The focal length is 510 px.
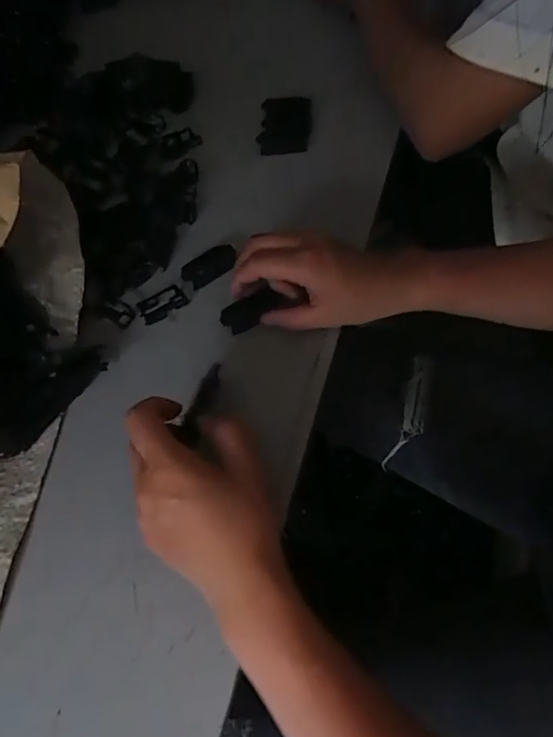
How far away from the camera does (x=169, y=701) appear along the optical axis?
0.972 feet

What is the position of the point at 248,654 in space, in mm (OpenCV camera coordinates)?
(-14, 147, 263)

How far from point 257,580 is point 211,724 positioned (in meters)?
0.094

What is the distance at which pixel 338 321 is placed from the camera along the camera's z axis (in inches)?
15.27

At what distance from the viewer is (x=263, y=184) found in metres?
0.496

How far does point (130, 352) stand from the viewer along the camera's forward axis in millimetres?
406

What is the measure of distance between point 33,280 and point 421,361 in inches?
13.59

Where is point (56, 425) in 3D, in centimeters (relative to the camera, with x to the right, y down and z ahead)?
(-16.2, 4.2, 37.6)

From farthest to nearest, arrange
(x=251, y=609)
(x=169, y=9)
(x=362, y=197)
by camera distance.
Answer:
(x=169, y=9)
(x=362, y=197)
(x=251, y=609)

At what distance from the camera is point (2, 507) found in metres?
0.355

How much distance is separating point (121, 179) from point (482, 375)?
39.4 cm

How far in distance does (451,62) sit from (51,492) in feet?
1.532

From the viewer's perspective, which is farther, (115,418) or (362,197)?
(362,197)

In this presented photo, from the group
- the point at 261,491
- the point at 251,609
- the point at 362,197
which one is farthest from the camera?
the point at 362,197

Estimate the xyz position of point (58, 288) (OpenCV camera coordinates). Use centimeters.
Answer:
(-17.3, -6.4, 40.6)

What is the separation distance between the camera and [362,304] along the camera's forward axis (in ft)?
1.238

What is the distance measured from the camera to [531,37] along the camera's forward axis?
37.6 centimetres

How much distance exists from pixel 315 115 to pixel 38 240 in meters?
0.298

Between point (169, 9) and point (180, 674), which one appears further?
point (169, 9)

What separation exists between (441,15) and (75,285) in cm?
72.6

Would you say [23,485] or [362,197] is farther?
[362,197]

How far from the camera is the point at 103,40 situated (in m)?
0.684

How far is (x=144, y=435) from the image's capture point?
0.292 m
